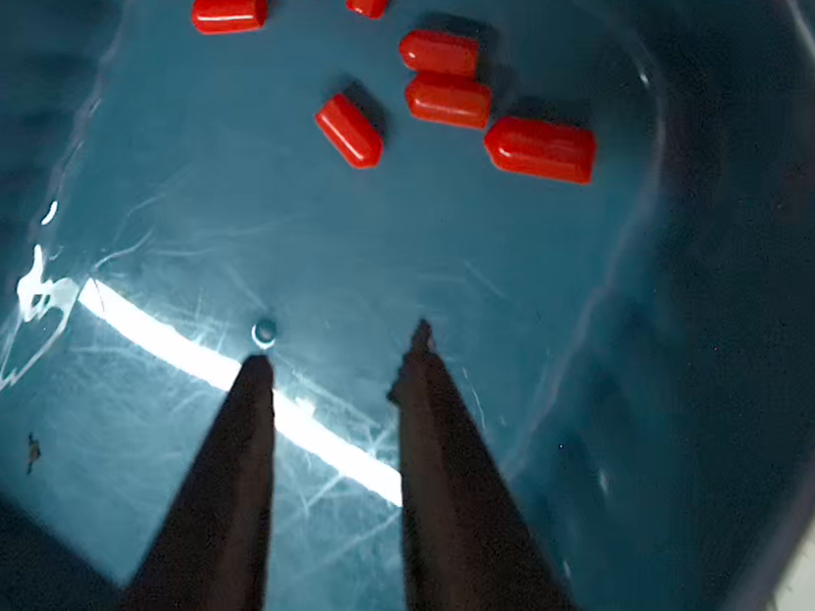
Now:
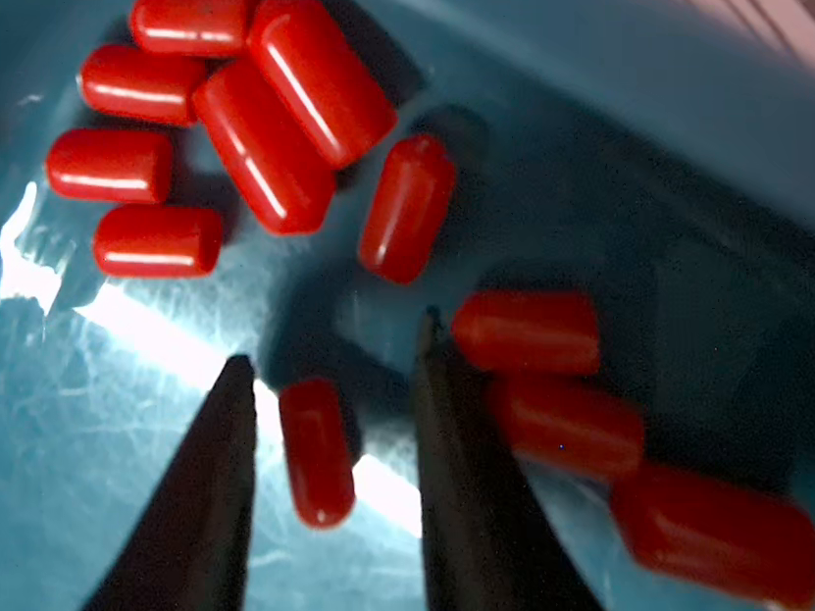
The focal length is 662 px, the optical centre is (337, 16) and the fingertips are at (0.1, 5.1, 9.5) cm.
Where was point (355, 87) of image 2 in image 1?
out of view
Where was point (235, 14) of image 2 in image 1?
out of view
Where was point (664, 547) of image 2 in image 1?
[512, 157]
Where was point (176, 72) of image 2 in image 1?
out of view
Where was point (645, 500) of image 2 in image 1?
[502, 135]
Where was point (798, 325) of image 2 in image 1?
[598, 36]
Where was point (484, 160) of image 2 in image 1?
out of view
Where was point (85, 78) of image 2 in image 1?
out of view
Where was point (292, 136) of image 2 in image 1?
out of view
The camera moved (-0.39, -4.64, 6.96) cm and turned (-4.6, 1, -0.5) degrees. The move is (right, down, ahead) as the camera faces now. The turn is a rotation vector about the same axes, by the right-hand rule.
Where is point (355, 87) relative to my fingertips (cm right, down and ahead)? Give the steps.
In image 1: out of view, so can't triangulate
Estimated depth: about 8.9 cm
Right of the camera = (x - centre x) * depth / focal length = (355 - 337) * 8.9 / 662 = 0.2 cm
Down from the camera = (y - centre y) * depth / focal length = (87 - 16) * 8.9 / 662 = 1.0 cm
From the fingertips = (right, down, depth) - fingertips = (0.2, 1.0, 8.9) - (0.1, 5.1, 9.5) = (0.1, -4.1, -0.6) cm
Is that point where the fingertips would close? no
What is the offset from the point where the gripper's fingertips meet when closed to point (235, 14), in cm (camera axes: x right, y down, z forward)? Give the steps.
In image 1: out of view, so can't triangulate
Estimated depth: about 9.1 cm
Right of the camera = (x - centre x) * depth / focal length = (235 - 337) * 9.1 / 662 = -1.4 cm
Down from the camera = (y - centre y) * depth / focal length = (14 - 16) * 9.1 / 662 = 0.0 cm
From the fingertips = (right, down, depth) - fingertips = (-1.4, 0.0, 9.1) - (0.1, 5.1, 9.5) = (-1.5, -5.1, -0.4) cm
Is that point where the fingertips would close? no
